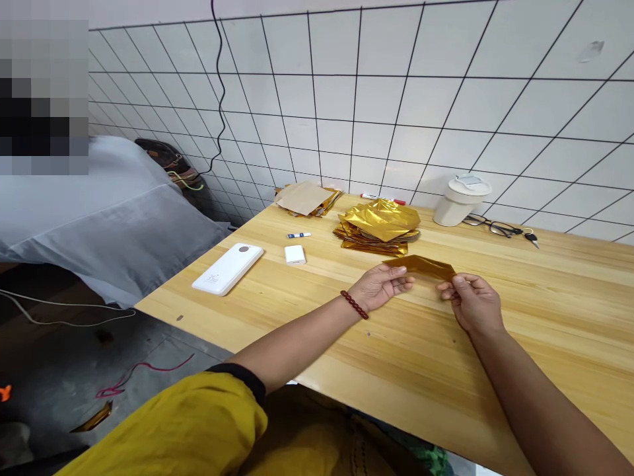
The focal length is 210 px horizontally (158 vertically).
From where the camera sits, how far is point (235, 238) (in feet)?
1.798

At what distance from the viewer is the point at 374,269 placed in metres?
0.386

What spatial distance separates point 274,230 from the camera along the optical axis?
1.813 feet

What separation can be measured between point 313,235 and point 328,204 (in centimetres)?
15.6

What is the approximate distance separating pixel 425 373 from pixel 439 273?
0.199m

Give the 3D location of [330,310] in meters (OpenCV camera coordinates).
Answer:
(0.024, 0.159, 0.344)

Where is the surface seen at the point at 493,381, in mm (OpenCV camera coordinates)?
(246, 265, 266)

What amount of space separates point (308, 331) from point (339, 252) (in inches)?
9.42

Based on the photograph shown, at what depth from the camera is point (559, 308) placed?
0.351 meters

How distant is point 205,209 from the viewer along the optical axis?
4.137ft

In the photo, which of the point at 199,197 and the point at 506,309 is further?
the point at 199,197

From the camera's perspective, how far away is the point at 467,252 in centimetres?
45.8

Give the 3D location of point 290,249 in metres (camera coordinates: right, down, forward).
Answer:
(-0.057, 0.036, 0.480)

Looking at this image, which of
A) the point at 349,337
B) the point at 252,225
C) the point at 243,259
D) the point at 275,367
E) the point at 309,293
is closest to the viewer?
the point at 275,367

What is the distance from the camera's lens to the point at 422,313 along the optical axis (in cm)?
35.8

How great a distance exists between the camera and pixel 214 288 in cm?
41.0

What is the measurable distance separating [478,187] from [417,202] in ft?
0.624

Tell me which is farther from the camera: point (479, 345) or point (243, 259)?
point (243, 259)

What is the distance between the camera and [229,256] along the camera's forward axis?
0.465 metres

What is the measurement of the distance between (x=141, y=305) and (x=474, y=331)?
593mm

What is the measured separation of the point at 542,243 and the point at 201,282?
0.798m

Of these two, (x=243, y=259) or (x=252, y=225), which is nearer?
(x=243, y=259)

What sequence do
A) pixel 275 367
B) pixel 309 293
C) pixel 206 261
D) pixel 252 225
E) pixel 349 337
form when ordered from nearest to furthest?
pixel 275 367 < pixel 349 337 < pixel 309 293 < pixel 206 261 < pixel 252 225
